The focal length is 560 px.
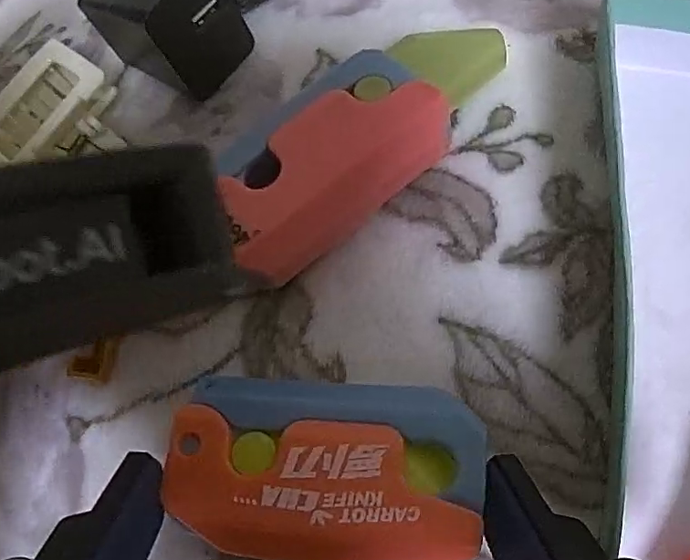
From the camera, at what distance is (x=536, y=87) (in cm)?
15.3

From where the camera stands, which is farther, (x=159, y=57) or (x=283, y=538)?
(x=159, y=57)

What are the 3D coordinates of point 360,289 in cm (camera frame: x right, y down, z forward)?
(0.4, 0.2, 14.4)

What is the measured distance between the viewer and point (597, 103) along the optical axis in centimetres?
14.8

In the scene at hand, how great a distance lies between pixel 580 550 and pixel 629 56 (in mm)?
136

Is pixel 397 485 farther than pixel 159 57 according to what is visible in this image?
No

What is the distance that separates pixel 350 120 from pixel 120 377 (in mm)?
95

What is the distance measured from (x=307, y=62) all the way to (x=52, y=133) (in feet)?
0.276

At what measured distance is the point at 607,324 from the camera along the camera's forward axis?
127 mm

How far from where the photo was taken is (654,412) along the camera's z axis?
4.55 inches

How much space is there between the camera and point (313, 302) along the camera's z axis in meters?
0.145

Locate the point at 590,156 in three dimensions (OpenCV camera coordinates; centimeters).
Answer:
(6.8, -3.5, 14.3)

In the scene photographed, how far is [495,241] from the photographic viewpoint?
14.0 cm

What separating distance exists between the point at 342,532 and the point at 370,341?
5.2cm

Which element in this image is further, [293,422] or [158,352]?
[158,352]

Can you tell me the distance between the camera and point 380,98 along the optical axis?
14.1 cm

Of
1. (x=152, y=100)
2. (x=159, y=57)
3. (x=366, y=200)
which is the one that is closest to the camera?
(x=366, y=200)

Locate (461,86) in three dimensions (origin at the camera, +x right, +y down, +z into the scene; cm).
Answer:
(3.2, -5.4, 14.7)

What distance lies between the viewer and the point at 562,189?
14.1 cm

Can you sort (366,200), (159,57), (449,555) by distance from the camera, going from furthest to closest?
(159,57) → (366,200) → (449,555)

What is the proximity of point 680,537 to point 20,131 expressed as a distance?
222 millimetres

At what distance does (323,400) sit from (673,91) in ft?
0.440

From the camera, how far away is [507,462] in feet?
0.335
